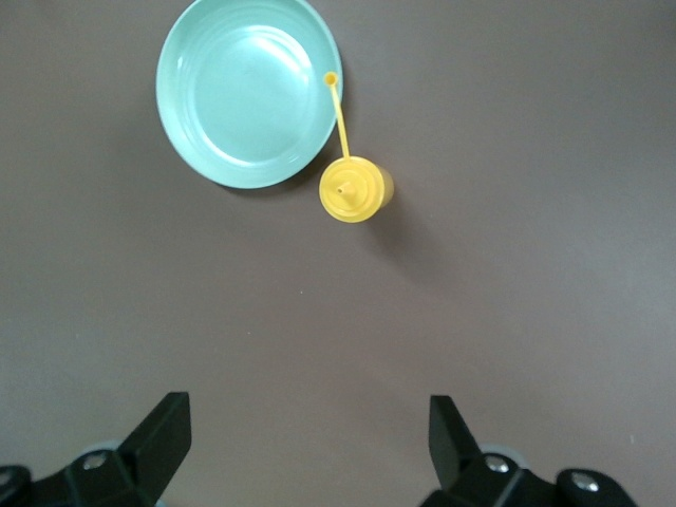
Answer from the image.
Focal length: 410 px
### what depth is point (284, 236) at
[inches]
17.9 inches.

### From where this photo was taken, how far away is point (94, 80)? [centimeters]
46.7 centimeters.

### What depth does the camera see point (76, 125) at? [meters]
0.480 meters.

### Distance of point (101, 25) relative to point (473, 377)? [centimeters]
56.7 centimeters.

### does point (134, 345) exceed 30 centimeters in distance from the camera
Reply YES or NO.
YES.

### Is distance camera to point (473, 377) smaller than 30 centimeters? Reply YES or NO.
NO.

